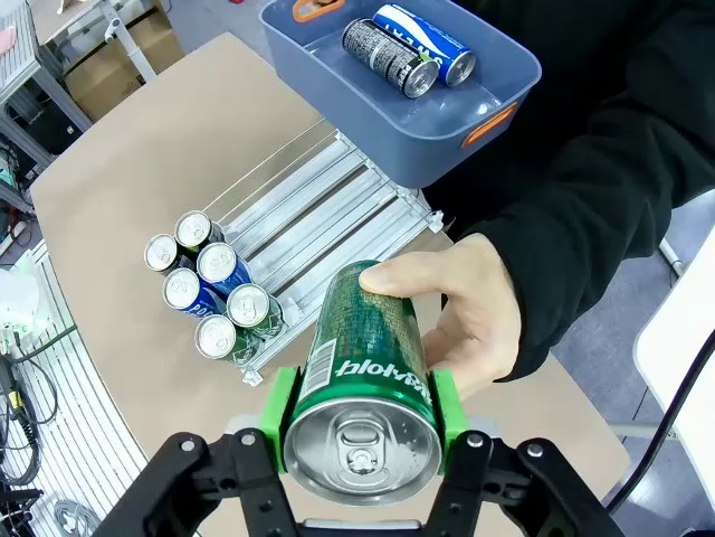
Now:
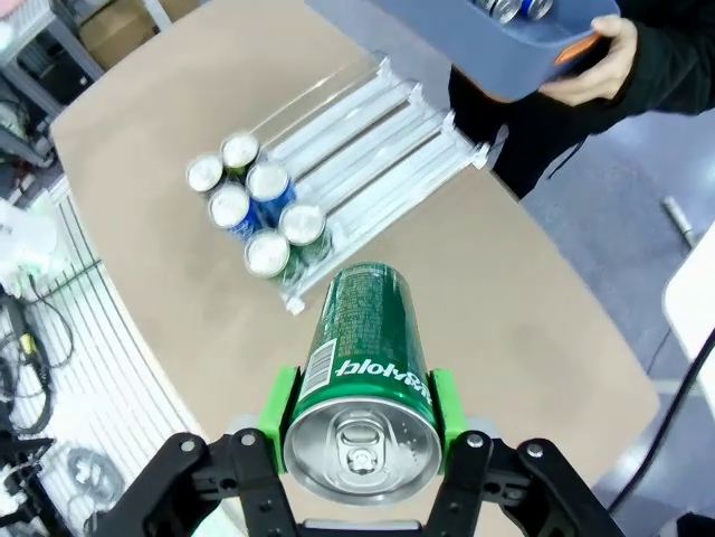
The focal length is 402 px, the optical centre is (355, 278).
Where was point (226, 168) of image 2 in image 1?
[181, 247]
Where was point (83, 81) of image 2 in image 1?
[69, 130]
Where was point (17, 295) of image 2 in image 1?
[3, 352]
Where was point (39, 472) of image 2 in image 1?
[30, 520]
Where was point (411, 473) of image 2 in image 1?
moved
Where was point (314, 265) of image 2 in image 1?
[268, 341]
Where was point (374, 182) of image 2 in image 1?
[330, 253]
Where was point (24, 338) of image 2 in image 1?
[11, 393]
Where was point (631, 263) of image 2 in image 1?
[619, 298]
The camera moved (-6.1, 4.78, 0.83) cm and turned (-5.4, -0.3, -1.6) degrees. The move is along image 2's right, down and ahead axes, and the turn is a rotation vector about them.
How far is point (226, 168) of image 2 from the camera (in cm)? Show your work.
Same point in image 1: (181, 247)
Lens distortion: too large to triangulate
Depth ≈ 49.1 cm
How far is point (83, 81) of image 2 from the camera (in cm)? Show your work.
Same point in image 1: (69, 130)
Lens distortion: too large to triangulate
Depth ≈ 144.6 cm
